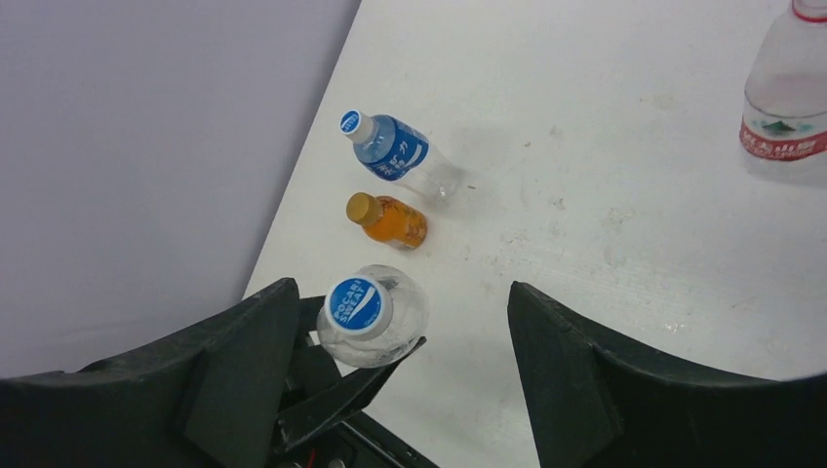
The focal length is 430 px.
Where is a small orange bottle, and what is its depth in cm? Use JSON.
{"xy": [394, 224], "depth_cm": 55.9}
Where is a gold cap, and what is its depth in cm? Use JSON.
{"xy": [363, 204], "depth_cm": 53.4}
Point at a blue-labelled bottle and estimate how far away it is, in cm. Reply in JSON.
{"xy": [397, 153], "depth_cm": 48.5}
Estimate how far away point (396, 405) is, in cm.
57.0
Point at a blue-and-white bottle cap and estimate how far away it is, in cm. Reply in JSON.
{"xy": [357, 301], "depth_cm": 21.3}
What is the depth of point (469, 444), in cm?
50.2
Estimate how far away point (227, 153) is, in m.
0.736
